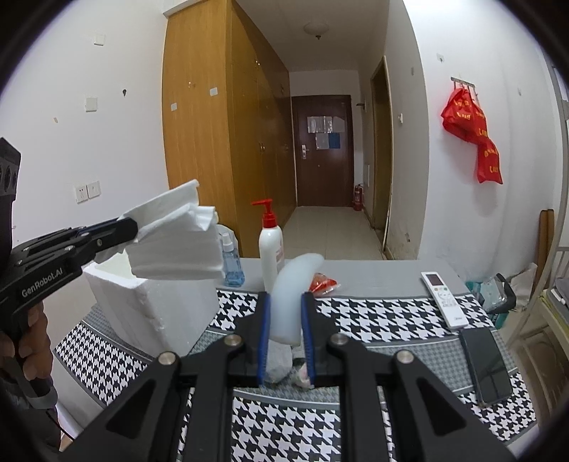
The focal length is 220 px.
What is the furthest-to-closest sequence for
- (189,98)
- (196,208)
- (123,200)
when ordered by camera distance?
(189,98) > (123,200) > (196,208)

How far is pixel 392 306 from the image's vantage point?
380mm

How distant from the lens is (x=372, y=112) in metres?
2.24

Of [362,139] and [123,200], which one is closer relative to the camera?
[123,200]

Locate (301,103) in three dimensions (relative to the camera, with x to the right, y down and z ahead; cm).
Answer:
(28.8, -237.4, 319.5)

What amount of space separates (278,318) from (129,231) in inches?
5.22

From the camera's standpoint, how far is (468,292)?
36.3 centimetres

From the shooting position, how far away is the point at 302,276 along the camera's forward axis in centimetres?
13.2

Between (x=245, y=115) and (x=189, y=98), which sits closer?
(x=189, y=98)

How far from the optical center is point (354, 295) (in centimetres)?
42.6

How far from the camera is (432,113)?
874 millimetres

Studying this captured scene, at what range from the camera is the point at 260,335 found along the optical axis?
81 mm

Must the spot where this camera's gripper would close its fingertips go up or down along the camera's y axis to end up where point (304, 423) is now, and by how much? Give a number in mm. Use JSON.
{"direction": "down", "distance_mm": 184}

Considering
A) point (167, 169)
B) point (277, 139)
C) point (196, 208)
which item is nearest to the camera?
point (196, 208)

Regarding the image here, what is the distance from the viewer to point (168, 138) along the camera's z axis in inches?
53.63

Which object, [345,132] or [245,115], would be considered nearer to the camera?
[245,115]

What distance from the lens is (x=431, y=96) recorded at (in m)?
0.83

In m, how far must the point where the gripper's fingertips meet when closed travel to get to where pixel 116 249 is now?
0.15

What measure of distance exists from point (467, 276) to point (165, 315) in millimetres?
1794

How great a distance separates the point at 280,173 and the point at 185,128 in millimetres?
1542

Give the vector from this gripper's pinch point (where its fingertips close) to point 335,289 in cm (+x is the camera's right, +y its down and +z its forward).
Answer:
(10.6, 6.6, 32.1)

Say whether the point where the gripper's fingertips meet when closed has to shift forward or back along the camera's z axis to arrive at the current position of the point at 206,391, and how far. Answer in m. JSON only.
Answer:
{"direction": "back", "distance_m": 0.078}

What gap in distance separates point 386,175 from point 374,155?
29.4cm

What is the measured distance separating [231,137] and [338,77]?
114.66 inches

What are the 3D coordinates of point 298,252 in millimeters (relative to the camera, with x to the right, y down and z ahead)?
(145, 107, 2270)

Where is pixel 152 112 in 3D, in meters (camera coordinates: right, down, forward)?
(-0.978, -0.953, 1.177)

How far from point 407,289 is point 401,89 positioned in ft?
5.32
